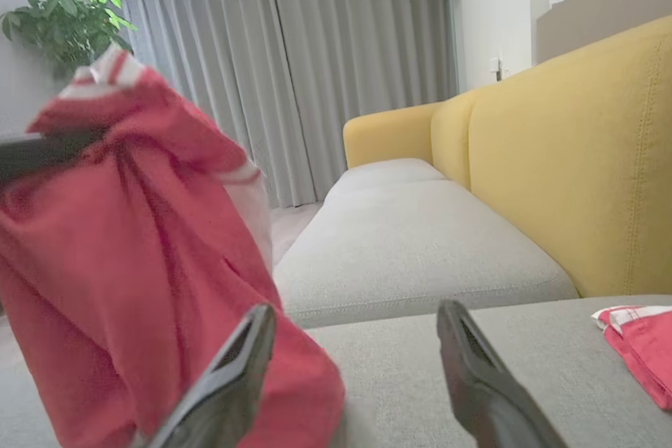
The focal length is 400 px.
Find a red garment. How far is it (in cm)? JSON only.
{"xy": [132, 273], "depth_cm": 20.3}
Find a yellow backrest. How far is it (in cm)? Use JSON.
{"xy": [665, 145], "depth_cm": 47.9}
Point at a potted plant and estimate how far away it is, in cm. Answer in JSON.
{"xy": [70, 25], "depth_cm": 260.8}
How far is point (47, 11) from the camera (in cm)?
250.1
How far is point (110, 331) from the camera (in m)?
0.194
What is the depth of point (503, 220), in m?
0.907
